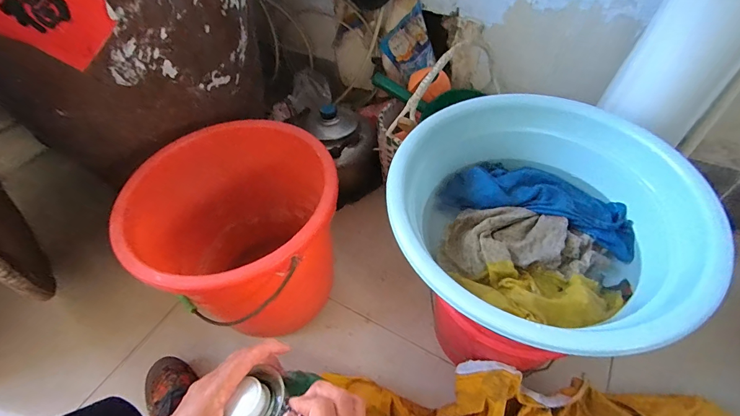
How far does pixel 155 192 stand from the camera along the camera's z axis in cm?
61.7

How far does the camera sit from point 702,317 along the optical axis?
342 millimetres

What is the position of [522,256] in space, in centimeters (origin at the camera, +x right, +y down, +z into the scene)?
(20.2, 6.4, 48.5)

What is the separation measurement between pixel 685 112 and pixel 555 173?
197 millimetres

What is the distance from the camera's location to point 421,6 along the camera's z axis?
0.82 m

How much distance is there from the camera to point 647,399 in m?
0.59

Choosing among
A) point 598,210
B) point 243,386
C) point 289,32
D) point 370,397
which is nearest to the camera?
point 243,386

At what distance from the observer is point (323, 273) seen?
2.382 feet

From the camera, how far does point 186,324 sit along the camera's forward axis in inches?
28.95

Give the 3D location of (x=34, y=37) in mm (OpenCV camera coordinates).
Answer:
(-477, -243, 520)

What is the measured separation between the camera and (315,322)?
0.72m

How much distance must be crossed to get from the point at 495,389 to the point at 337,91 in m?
0.90

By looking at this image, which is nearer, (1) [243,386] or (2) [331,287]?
(1) [243,386]

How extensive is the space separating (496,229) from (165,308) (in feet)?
2.19

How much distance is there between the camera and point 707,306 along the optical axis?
35.1 centimetres

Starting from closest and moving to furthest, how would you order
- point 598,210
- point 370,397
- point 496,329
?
point 496,329 → point 598,210 → point 370,397

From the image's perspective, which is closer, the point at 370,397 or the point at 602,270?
the point at 602,270

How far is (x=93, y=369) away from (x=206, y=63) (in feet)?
2.02

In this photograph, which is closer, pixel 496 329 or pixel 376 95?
pixel 496 329

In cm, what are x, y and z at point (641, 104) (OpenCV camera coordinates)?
(42.9, -16.3, 57.7)

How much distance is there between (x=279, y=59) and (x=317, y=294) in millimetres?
732

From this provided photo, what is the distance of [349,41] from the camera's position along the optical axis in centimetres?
99.3

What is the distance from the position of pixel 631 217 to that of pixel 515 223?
0.550ft
